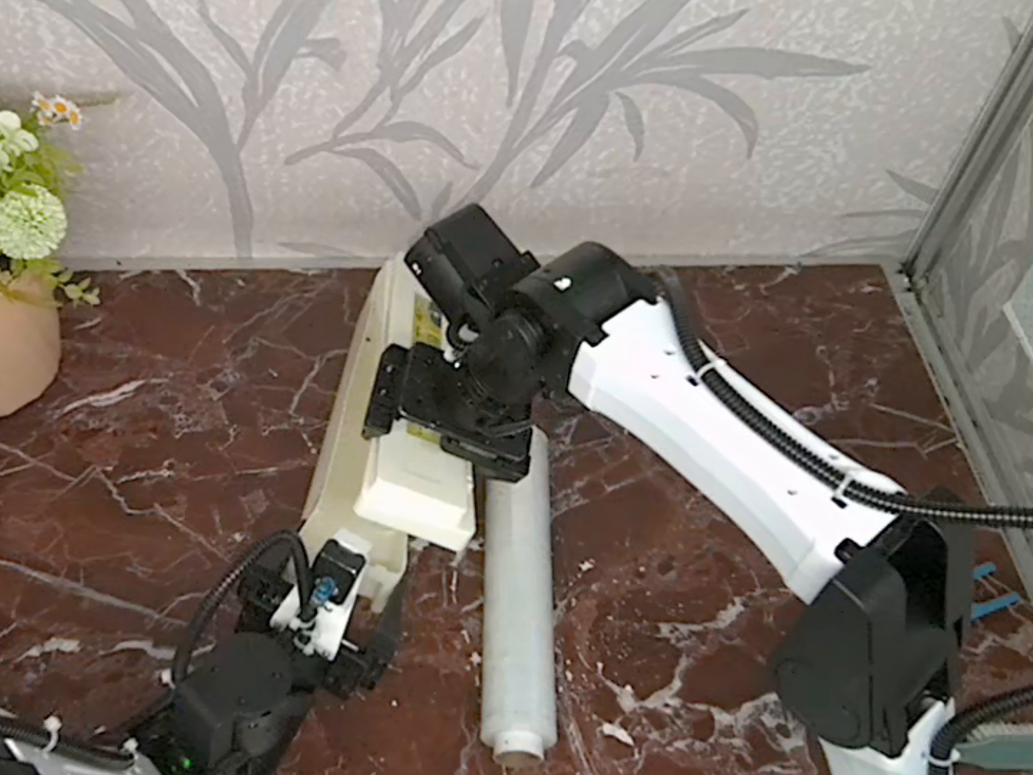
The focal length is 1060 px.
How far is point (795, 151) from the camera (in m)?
1.162
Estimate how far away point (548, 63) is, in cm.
107.8
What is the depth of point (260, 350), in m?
1.153
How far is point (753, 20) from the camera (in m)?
1.045
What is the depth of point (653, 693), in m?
0.911
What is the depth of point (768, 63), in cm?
107.8
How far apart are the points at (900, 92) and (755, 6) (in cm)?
20.7
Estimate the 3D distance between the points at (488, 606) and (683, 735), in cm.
19.2
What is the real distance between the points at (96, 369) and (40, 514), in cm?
18.4
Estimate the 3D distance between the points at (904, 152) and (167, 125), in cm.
80.9
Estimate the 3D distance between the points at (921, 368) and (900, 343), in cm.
3.5
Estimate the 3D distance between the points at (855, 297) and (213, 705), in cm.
91.0
